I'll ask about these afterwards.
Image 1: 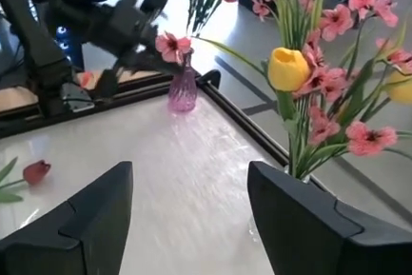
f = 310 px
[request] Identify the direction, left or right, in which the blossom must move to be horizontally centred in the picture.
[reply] Left.
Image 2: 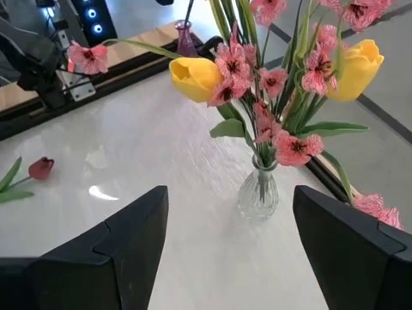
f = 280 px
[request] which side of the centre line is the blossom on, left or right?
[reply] Left.
